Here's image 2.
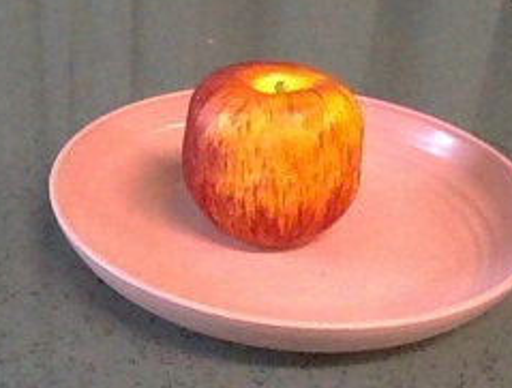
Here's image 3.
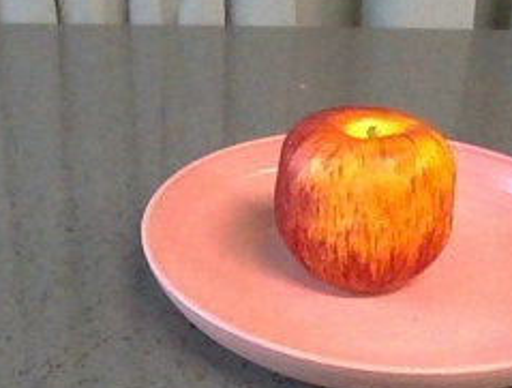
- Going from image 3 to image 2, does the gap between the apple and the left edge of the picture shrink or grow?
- shrink
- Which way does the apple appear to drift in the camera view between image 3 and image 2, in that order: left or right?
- left
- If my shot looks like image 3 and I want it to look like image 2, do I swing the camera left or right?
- right
